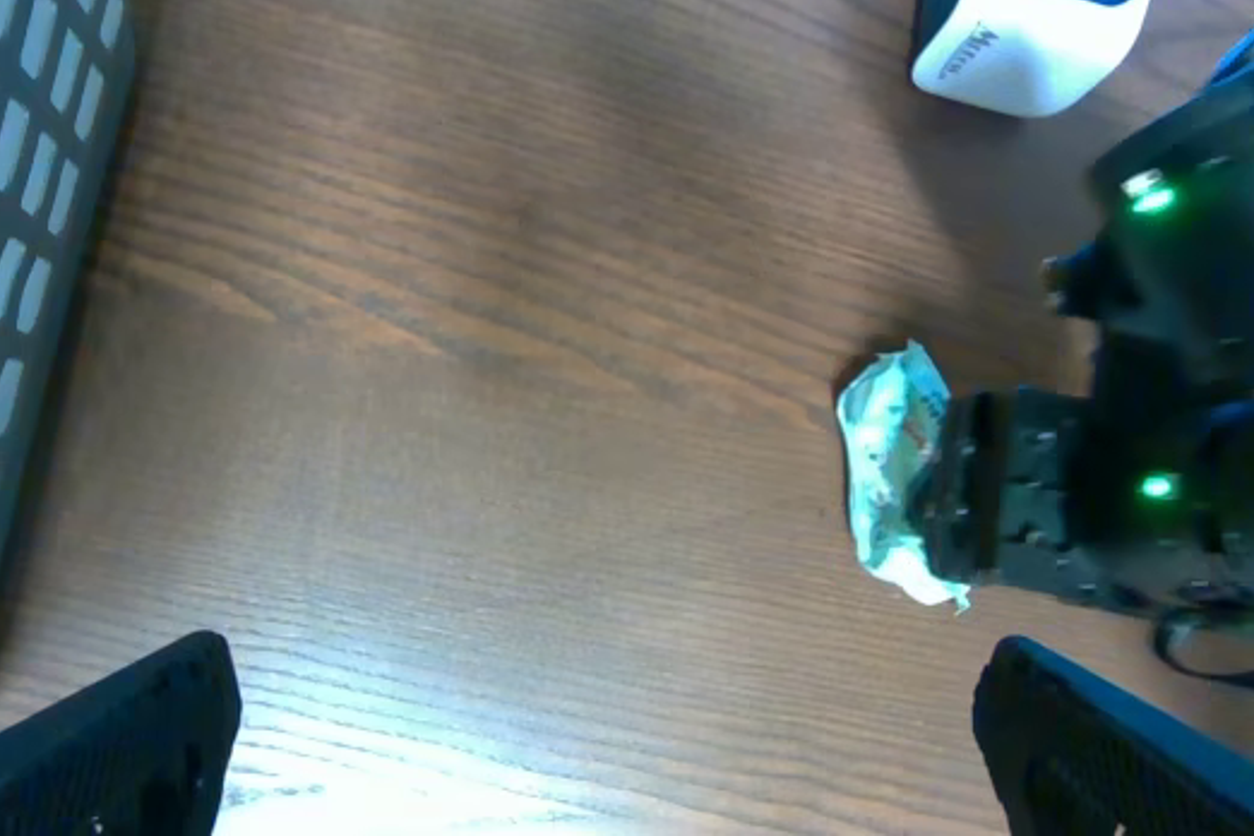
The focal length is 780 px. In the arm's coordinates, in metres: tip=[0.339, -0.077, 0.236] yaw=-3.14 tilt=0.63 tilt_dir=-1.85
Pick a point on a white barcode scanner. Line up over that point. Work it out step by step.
White barcode scanner: at (1024, 32)
Spot straight below the gripper: (483, 566)
Gap right in the picture ≈ 0.234 m
Gap up in the picture ≈ 0.245 m
Picture right, in the arm's axes = (cos(yaw), sin(yaw)) = (cos(-3.14), sin(-3.14)) = (-1.000, -0.002)
Picture up, in the arm's axes = (-sin(yaw), cos(yaw)) = (0.002, -1.000)
Move = gap right × picture right + gap up × picture up = 0.234 × (-1.000, -0.002) + 0.245 × (0.002, -1.000) = (-0.234, -0.245) m
Target = tip + move = (0.339, -0.077) + (-0.234, -0.245) = (0.105, -0.322) m
Distance to move = √((-0.234)² + (-0.245)²) = 0.339 m
Already lined up (within 0.02 m)? 0.339 ≥ 0.02, so no
